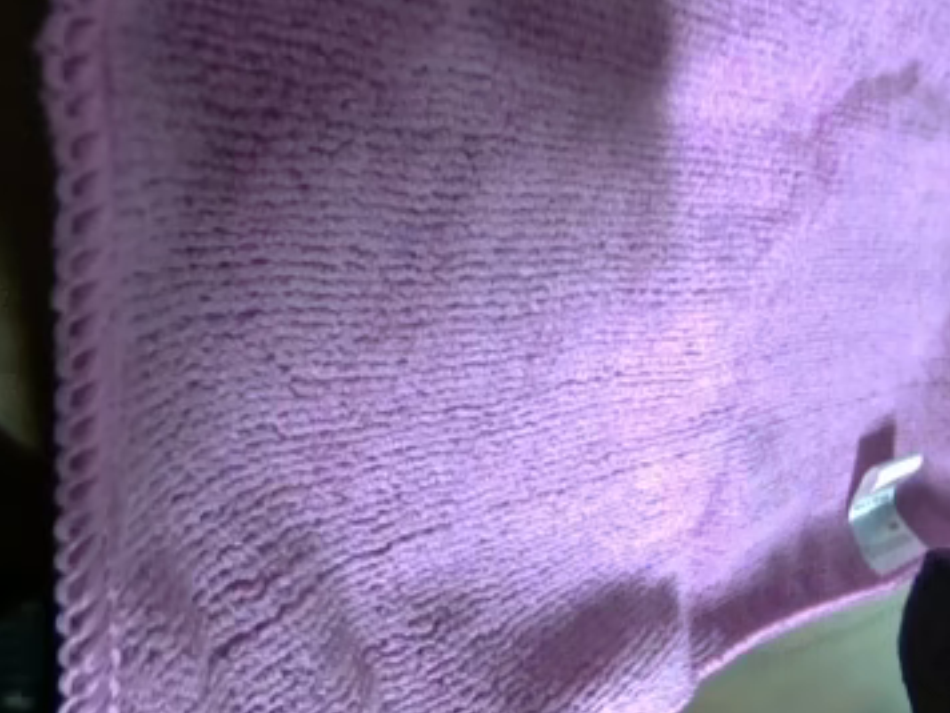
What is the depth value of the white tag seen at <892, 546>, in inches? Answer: ~10.3 inches
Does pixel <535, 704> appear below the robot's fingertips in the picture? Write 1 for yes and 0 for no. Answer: 1
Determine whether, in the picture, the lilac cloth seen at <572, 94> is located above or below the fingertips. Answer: above
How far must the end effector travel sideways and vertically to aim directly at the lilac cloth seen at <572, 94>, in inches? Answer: 0.5 inches right / 1.6 inches up
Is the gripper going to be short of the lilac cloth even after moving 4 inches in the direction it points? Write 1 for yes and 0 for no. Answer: 0
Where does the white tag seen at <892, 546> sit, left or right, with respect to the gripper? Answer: right
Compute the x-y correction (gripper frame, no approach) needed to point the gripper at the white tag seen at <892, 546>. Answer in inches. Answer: 4.7 inches right / 4.5 inches down
